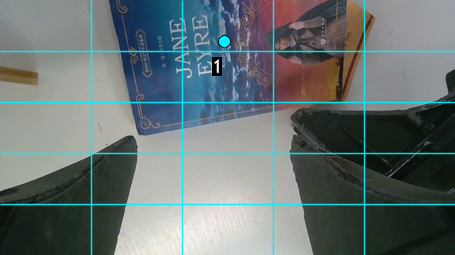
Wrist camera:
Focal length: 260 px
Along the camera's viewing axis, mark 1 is 23.1 cm out.
